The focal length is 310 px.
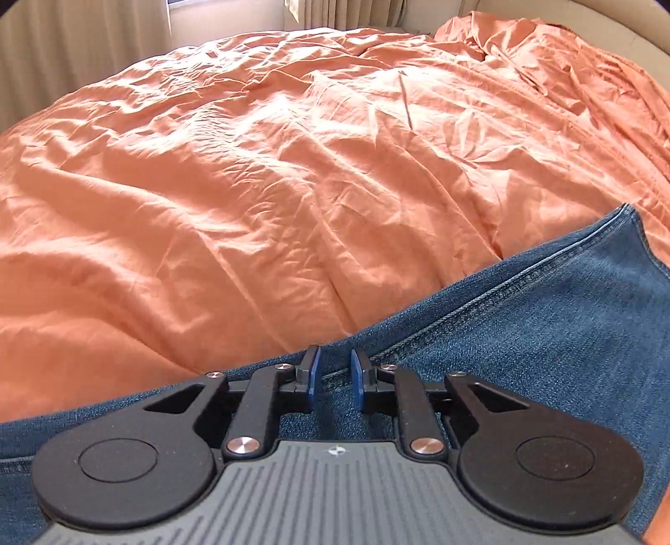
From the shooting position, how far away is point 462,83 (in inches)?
17.07

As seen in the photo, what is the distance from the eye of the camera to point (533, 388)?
0.444 feet

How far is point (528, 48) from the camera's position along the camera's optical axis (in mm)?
532

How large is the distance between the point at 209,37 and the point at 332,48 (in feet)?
3.240

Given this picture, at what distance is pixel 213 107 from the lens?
12.47 inches

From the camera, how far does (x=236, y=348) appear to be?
0.475 ft

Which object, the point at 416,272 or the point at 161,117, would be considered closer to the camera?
the point at 416,272

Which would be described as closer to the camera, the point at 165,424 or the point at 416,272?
the point at 165,424

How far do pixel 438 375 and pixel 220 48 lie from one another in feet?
2.462

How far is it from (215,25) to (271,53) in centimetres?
99.3

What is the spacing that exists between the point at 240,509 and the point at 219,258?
0.491 ft

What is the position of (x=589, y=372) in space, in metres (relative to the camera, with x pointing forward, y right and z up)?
(0.137, 0.154, -0.057)

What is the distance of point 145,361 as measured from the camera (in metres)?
0.133

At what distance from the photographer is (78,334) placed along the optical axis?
13.6cm

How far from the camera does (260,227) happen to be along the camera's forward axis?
18.8cm

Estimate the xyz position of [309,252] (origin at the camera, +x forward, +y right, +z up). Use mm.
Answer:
(182, -16, 15)

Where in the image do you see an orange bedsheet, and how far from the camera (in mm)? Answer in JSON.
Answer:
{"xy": [272, 189], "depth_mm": 215}
